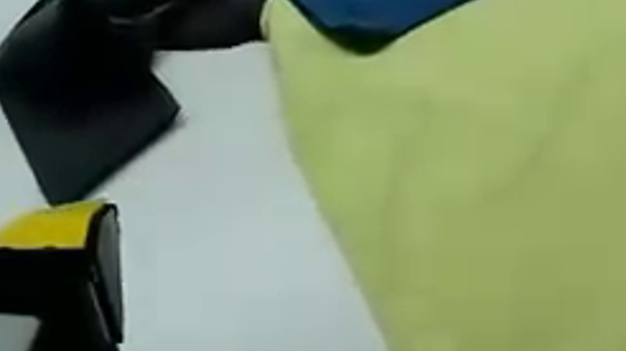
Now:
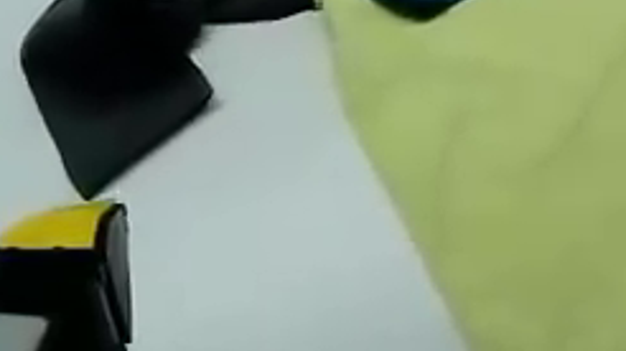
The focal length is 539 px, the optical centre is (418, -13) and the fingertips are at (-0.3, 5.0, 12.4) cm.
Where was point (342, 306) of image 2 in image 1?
[291, 335]
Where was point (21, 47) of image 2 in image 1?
out of view
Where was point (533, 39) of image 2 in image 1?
[481, 70]
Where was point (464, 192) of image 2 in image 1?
[414, 222]
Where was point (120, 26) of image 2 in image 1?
[90, 39]
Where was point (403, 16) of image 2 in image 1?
[347, 48]
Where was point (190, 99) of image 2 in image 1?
[157, 115]
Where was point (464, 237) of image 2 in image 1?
[413, 268]
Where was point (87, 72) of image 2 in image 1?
[58, 85]
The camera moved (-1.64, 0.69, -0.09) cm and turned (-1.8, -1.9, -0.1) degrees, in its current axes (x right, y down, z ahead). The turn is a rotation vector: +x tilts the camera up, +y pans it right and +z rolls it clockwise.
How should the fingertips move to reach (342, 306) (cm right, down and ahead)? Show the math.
Match in image 1: (291, 335)
Lens distortion: too large to triangulate
Depth ≈ 17.5 cm
Right of the camera ≈ -2.9 cm
Down from the camera ≈ 11.9 cm
Offset = (right, down, depth) − fingertips = (-2.9, 11.9, 17.5) − (-0.3, 5.0, 12.4) = (-2.6, 6.9, 5.1) cm
Between the fingers? no
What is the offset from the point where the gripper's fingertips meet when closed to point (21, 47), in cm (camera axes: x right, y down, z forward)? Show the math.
Match in image 1: out of view, so can't triangulate
Depth ≈ 24.8 cm
Right of the camera ≈ -22.9 cm
Down from the camera ≈ 3.4 cm
Offset = (right, down, depth) − fingertips = (-22.9, 3.4, 24.8) − (-0.3, 5.0, 12.4) = (-22.6, -1.6, 12.4) cm
Between the fingers? no
